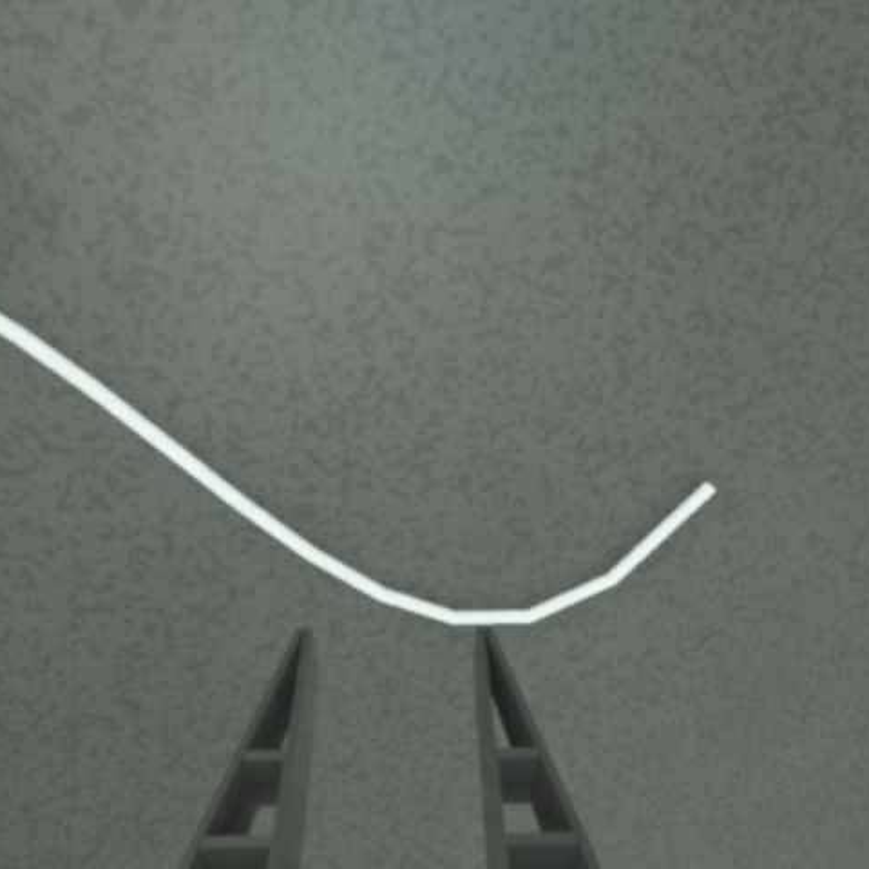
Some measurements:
1. Along the approach direction, how far is the spot at pixel [296, 507] past the fingertips?
around 7.9 cm
2. Operator check: the spot at pixel [296, 507] left or right of TCP?
left
3. Measured only along the gripper's pointing direction, how far away from the fingertips is the spot at pixel [256, 362]?
around 9.1 cm
4. Sideways adjustment for the spot at pixel [256, 362]?
4.2 cm left
